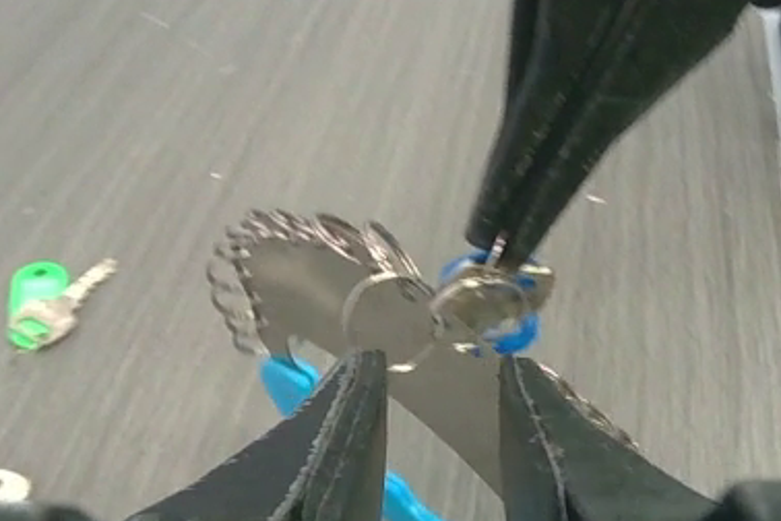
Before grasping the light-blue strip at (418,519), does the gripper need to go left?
Yes.
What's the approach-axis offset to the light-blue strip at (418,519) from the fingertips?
Roughly 1.0 inches.
